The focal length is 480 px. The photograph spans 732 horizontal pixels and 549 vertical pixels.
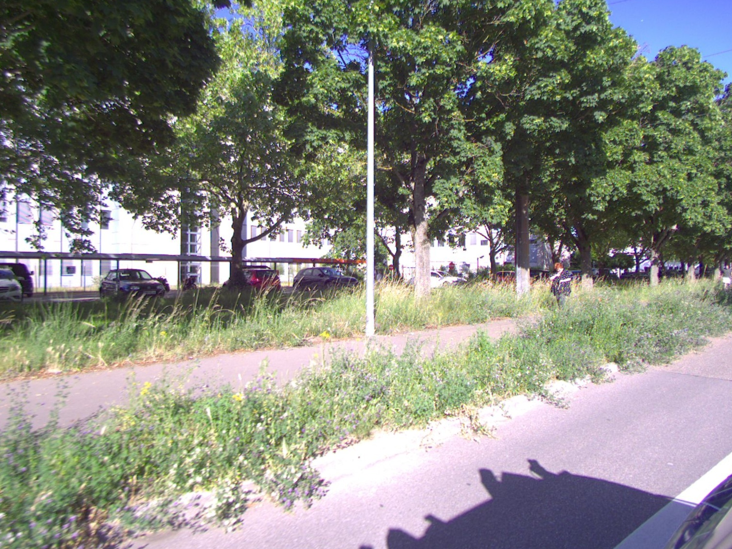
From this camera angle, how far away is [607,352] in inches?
303

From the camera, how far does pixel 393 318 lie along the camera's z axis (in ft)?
35.2

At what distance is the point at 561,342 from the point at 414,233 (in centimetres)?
702

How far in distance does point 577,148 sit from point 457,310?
201 inches

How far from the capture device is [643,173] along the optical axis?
1697cm

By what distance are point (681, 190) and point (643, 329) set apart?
443 inches

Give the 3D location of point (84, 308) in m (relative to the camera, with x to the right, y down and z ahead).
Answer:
(-9.42, 1.09, 15.39)

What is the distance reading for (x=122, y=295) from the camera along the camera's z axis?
1774cm

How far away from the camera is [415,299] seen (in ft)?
38.6

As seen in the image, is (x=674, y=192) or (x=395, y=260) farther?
(x=395, y=260)

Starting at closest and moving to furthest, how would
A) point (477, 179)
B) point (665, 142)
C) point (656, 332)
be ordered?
point (656, 332)
point (477, 179)
point (665, 142)

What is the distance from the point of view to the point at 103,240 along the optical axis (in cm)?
4506

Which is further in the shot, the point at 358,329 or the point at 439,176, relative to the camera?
the point at 439,176

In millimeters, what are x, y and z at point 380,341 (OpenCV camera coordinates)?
(243, 1169, 8795)

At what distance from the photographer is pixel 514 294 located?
15376 millimetres

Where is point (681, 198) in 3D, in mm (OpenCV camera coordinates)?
(10900, -2548, 17472)

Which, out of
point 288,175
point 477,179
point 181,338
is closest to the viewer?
point 181,338

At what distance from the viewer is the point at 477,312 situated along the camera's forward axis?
12.2 m

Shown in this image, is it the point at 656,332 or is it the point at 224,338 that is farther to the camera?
the point at 656,332

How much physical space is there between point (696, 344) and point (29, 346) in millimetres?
11130

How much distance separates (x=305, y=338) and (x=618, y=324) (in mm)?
5336

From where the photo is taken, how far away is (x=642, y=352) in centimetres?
760

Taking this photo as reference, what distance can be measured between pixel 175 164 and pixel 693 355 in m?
18.2
